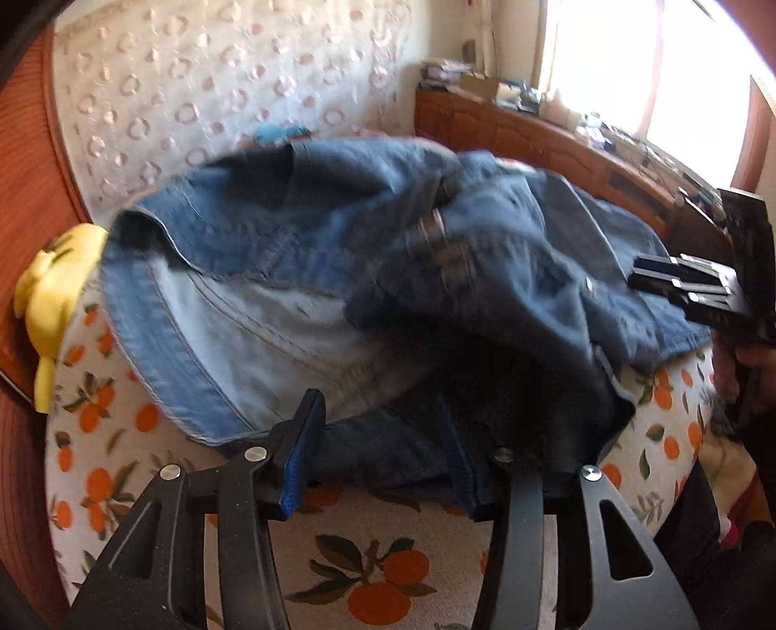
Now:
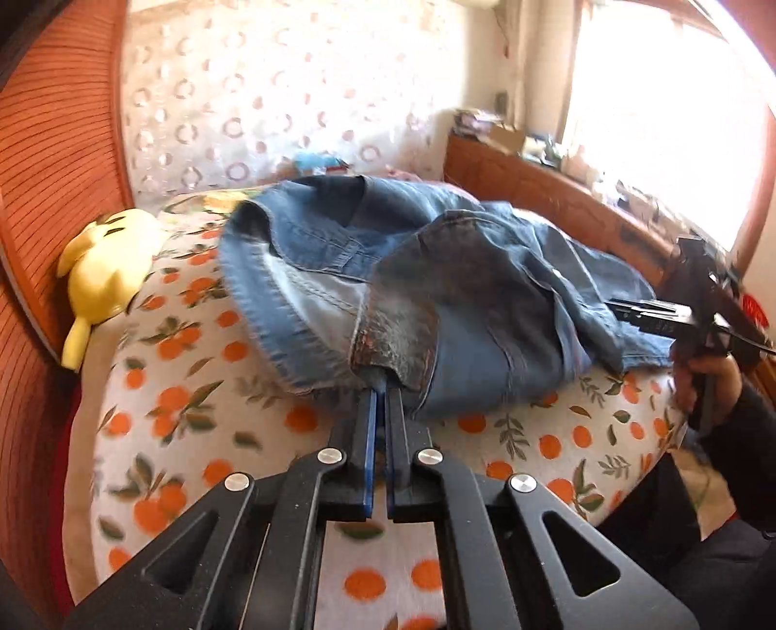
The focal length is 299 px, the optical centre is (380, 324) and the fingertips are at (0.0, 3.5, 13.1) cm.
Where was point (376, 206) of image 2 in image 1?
[314, 177]
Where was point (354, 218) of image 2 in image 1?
[288, 195]
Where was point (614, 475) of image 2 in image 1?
[646, 521]
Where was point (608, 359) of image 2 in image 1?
[640, 360]
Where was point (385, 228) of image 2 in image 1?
[330, 202]
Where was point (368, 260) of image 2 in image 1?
[304, 254]
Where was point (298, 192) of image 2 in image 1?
[206, 179]
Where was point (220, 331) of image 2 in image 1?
[131, 390]
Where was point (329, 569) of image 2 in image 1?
out of view
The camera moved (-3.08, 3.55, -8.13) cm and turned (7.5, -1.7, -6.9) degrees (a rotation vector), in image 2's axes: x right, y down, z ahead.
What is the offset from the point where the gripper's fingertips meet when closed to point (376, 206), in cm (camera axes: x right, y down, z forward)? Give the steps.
Match in image 1: (314, 177)
Lens distortion: too large to triangulate
Estimated depth ≈ 32.5 cm
Right of the camera ≈ -0.5 cm
Down from the camera ≈ -13.6 cm
From the fingertips = (right, down, depth) - fingertips = (-0.5, -13.6, 32.5) - (0.0, 3.5, 13.1) = (-0.5, -17.1, 19.4) cm
Between the fingers? no
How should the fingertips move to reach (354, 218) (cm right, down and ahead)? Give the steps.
Match in image 1: (288, 195)
Lens distortion: too large to triangulate
Estimated depth ≈ 32.0 cm
Right of the camera ≈ -2.9 cm
Down from the camera ≈ -12.0 cm
From the fingertips = (right, down, depth) - fingertips = (-2.9, -12.0, 32.0) - (0.0, 3.5, 13.1) = (-2.9, -15.5, 18.9) cm
Between the fingers? no
